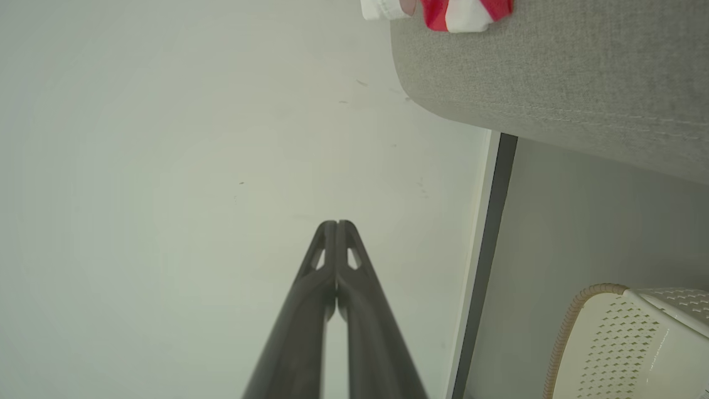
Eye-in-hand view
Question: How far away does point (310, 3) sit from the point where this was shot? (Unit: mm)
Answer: 521

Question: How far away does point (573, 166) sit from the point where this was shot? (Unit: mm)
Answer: 548

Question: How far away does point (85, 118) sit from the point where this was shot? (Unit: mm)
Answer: 530

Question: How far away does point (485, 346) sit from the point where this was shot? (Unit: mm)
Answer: 836

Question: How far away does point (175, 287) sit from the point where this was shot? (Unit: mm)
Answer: 683

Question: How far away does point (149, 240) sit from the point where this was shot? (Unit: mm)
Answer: 631

